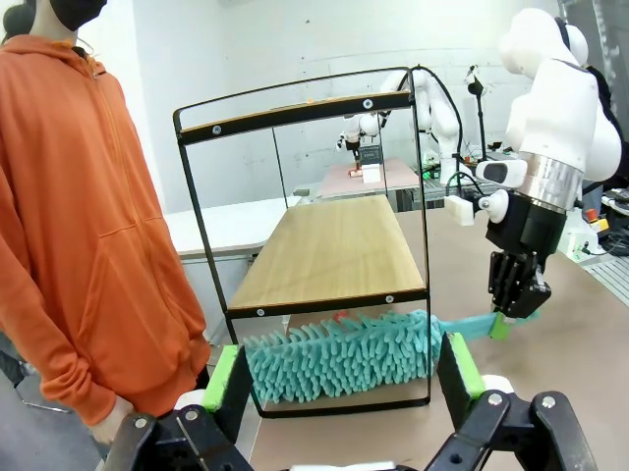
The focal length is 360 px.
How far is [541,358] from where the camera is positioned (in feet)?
1.309

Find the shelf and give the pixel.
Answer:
(424, 197)

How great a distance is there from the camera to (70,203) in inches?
16.45

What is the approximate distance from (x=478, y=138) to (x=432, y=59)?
96.2 centimetres

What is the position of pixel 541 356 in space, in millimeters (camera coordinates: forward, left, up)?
(403, -310, -159)

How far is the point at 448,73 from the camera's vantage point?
311.4 cm

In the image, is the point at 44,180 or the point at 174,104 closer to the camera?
the point at 44,180

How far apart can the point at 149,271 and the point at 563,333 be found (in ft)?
2.253

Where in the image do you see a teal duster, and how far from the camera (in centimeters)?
(340, 355), 41.5 centimeters

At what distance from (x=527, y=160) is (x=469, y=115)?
9.836 ft

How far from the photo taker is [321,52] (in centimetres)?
318.3

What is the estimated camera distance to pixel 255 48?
3.203 m

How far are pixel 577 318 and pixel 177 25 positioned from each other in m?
2.705

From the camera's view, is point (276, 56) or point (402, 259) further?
point (276, 56)

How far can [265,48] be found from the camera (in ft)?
10.493

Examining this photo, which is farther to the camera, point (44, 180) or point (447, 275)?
point (447, 275)

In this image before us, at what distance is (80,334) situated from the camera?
1.419 feet

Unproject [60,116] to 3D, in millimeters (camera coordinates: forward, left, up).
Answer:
(395, 364, 179)

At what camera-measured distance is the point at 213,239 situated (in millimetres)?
1159
